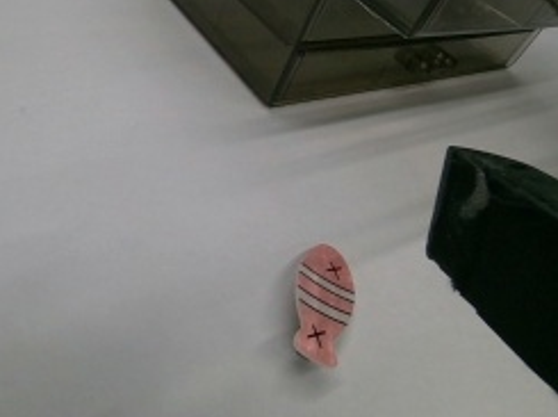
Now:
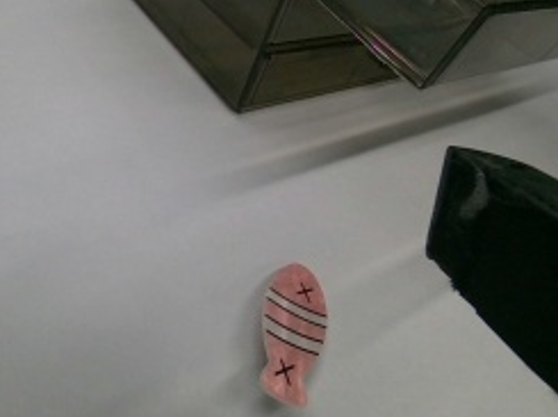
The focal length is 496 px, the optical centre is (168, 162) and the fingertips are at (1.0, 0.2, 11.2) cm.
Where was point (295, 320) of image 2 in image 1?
[325, 293]
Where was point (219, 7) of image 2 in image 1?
[256, 8]
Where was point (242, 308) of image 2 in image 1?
[269, 288]
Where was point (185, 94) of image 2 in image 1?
[219, 91]
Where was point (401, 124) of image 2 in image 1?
[426, 124]
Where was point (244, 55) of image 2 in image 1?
[279, 53]
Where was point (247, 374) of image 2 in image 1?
[279, 339]
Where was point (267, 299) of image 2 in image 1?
[299, 273]
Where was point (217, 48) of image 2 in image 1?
[253, 47]
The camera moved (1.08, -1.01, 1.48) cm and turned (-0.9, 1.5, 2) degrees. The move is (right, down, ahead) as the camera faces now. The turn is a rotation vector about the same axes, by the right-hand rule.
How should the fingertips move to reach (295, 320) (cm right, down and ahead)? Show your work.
In image 1: (325, 293)
Lens distortion: small
Without the rotation = (325, 293) rotated by (0.9, -1.5, -2) degrees = (315, 278)
Parallax in y = 278 - 320 = -42 px
Pixels from centre = 278 - 162 = 116 px
Depth = (focal length · move down - pixels from centre · move ahead) / parallax = (496 · (-1.01) - 116 · 1.48) / (-42) = (-500.96 - 171.68) / (-42) = -672.64 / (-42) = 16.0 cm
Right of the camera = (x - centre x) · depth / focal length = (295 - 168) · 16.0 / 496 = 4.1 cm
Down from the camera = (y - centre y) · depth / focal length = (320 - 162) · 16.0 / 496 = 5.1 cm
From the fingertips = (right, down, depth) - fingertips = (4.1, 5.1, 16.0) - (1.0, 0.2, 11.2) = (3.1, 4.9, 4.8) cm
Would the fingertips close on that exact spot? no
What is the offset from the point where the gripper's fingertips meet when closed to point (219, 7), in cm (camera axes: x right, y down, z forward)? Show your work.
In image 1: (256, 8)
Lens distortion: small
Without the rotation = (256, 8) rotated by (0.9, -1.5, -2) degrees = (238, -3)
Parallax in x = 238 - 219 = 19 px
Pixels from centre = 238 - 168 = 70 px
Depth = (focal length · move right - pixels from centre · move ahead) / parallax = (496 · 1.08 - 70 · 1.48) / 19 = (535.68 - 103.6) / 19 = 432.08 / 19 = 22.7 cm
Right of the camera = (x - centre x) · depth / focal length = (219 - 168) · 22.7 / 496 = 2.3 cm
Down from the camera = (y - centre y) · depth / focal length = (7 - 162) · 22.7 / 496 = -7.1 cm
From the fingertips = (right, down, depth) - fingertips = (2.3, -7.1, 22.7) - (1.0, 0.2, 11.2) = (1.3, -7.3, 11.5) cm
Would the fingertips close on that exact spot? no
